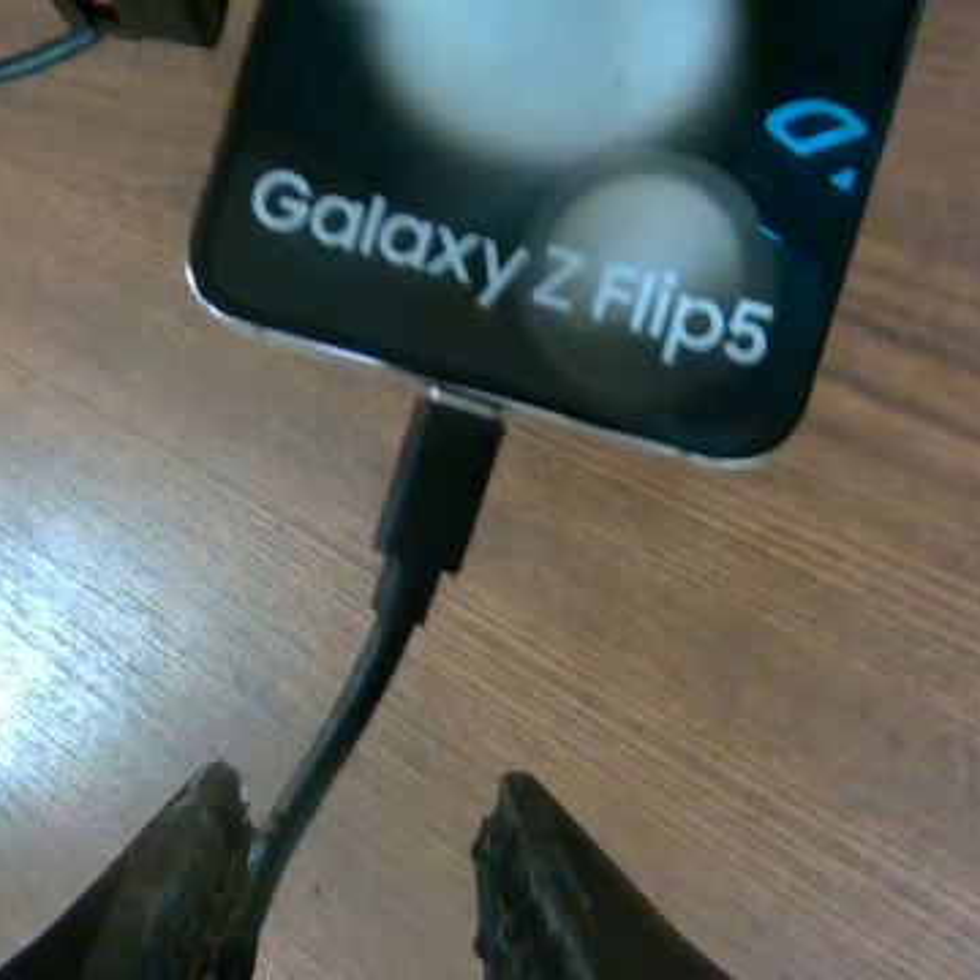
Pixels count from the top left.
What's the approach distance from the fingertips to the phone (mm)? Tell me briefly. About 31 millimetres, forward only.
What is the lateral distance, with direction, from the gripper tips to the phone (mm)? Tell me briefly. Something like 19 millimetres right.
As seen by the hand camera, should the hand move up or down to line up on the phone? Tell me briefly. Up in the wrist-cam view.
